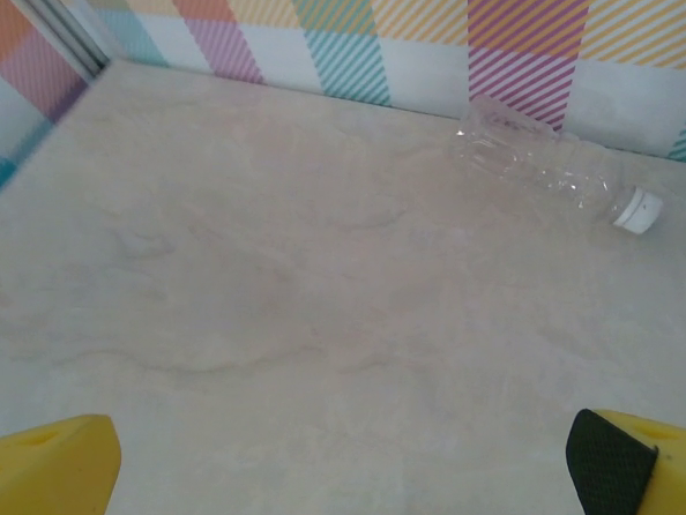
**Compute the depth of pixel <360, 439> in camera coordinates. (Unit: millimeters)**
I'd estimate 338 mm.

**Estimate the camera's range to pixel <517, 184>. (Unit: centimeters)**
Maybe 40.6 cm.

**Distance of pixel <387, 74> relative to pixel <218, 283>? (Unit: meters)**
roughly 0.270 m

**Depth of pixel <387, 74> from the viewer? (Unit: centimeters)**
I'd say 46.4 cm.

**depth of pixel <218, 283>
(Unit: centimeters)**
44.0 cm from the camera.

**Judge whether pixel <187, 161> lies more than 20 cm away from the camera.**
Yes

